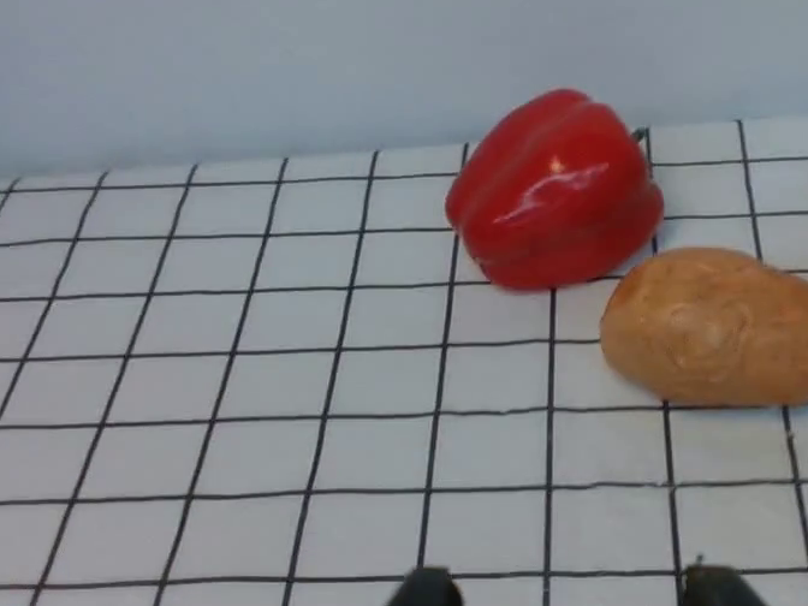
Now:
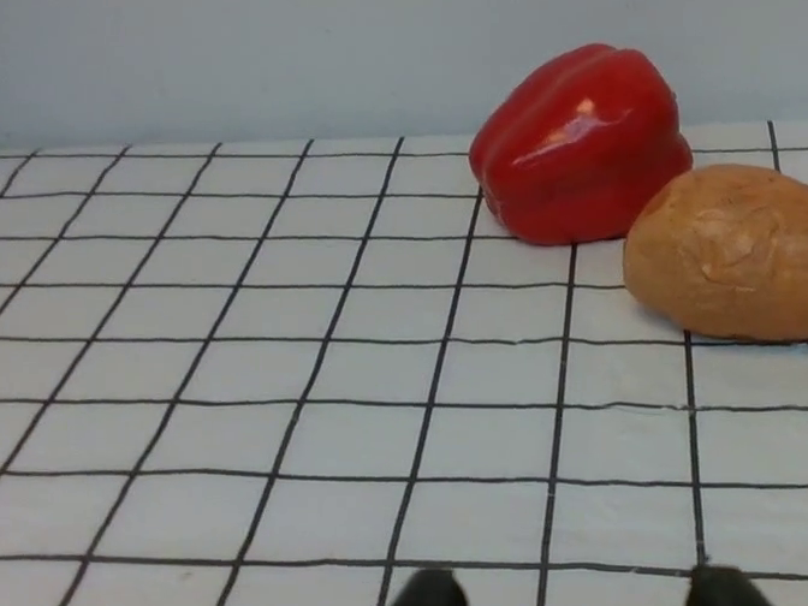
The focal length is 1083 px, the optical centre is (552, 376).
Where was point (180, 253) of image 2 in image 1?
[173, 313]
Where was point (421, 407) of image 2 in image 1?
[420, 493]
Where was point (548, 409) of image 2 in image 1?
[538, 491]
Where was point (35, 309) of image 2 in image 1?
[42, 389]
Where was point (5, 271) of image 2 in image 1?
[6, 342]
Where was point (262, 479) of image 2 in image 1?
[281, 584]
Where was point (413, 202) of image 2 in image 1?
[393, 239]
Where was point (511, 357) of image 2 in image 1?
[500, 431]
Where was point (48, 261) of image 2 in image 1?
[46, 328]
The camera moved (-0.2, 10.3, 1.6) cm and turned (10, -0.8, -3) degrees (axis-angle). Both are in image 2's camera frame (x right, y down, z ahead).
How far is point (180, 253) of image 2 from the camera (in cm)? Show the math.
Match in image 1: (173, 313)
Lens distortion: small
Corrected for the turn = (173, 313) rotated by (-10, 0.8, 3) degrees = (187, 483)
Shift in y = 483 − 253 = 230 px
Pixels from centre = 483 − 376 = 107 px
Depth = (focal length × move down − pixels from centre × move ahead) ÷ shift = (1083 × 10.3 − 107 × 1.6) ÷ 230 = (11154.9 − 171.2) ÷ 230 = 10983.7 ÷ 230 = 47.8 cm
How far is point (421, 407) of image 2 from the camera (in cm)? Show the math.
Match in image 1: (420, 493)
Lens distortion: small
Corrected for the turn = (420, 493) rotated by (-10, 0.8, 3) degrees = (420, 682)
Shift in y = 682 − 407 = 275 px
Pixels from centre = 682 − 376 = 306 px
Depth = (focal length × move down − pixels from centre × move ahead) ÷ shift = (1083 × 10.3 − 306 × 1.6) ÷ 275 = (11154.9 − 489.6) ÷ 275 = 10665.3 ÷ 275 = 38.8 cm
